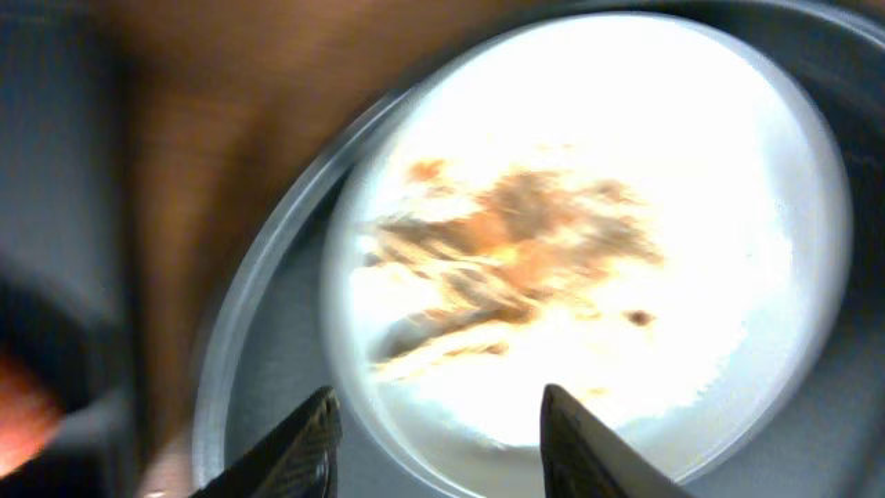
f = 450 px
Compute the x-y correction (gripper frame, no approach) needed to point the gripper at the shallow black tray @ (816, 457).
The gripper should go 7.4 inches to the right and 4.7 inches down.
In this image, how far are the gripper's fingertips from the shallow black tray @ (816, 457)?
9.4 inches in a straight line.
